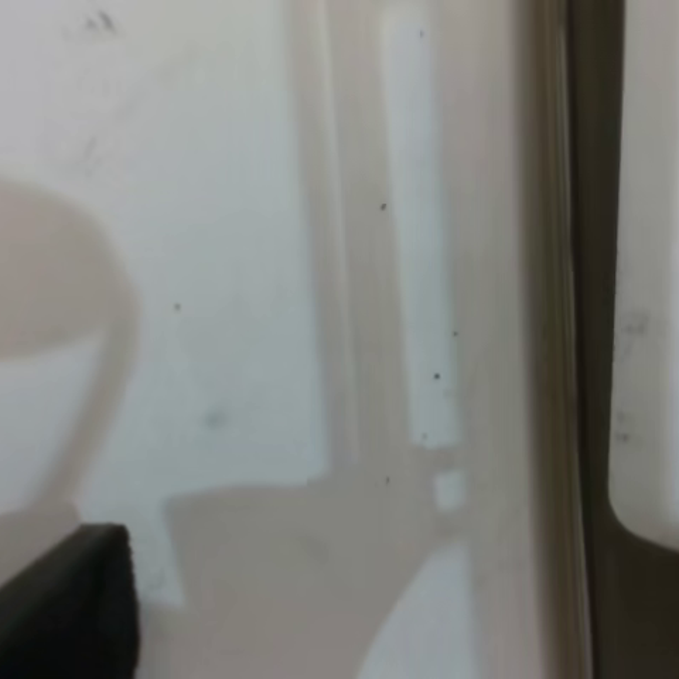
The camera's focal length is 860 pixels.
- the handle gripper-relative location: 33mm to the right / 36mm up / 10mm forward
